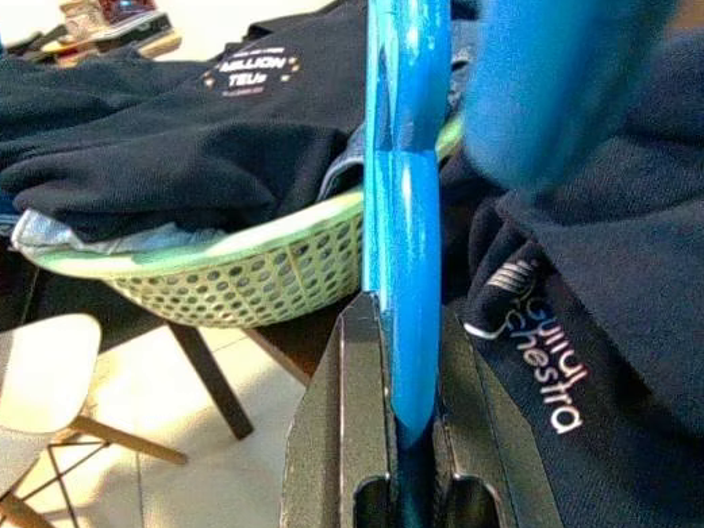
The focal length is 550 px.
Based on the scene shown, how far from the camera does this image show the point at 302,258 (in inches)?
9.39

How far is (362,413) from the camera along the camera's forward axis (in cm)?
7.1

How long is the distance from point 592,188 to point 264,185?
0.13 meters

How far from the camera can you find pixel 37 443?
0.69 metres

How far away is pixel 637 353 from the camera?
13.0cm

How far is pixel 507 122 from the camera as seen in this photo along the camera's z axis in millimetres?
60

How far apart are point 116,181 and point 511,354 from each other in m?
0.16

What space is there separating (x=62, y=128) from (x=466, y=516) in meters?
0.29

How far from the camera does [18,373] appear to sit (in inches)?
32.43

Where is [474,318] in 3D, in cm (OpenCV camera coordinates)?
(4.5, 2.0, 20.1)

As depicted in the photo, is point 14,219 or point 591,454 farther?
point 14,219

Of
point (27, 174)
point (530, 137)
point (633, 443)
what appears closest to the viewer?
point (530, 137)

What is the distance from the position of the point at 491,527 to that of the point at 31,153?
26.2cm

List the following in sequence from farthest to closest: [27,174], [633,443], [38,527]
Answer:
1. [38,527]
2. [27,174]
3. [633,443]

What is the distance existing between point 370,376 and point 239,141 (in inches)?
6.89

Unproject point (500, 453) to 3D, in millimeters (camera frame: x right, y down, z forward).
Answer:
(18, 23, 69)

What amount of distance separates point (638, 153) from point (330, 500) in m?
0.15

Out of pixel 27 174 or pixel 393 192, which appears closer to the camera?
pixel 393 192

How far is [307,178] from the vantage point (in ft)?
0.78

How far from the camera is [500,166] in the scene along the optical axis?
6.5cm

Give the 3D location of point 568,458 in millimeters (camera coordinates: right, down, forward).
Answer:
(60, 54, 155)

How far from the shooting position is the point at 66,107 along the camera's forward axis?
0.29m

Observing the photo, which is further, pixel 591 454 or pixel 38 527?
pixel 38 527
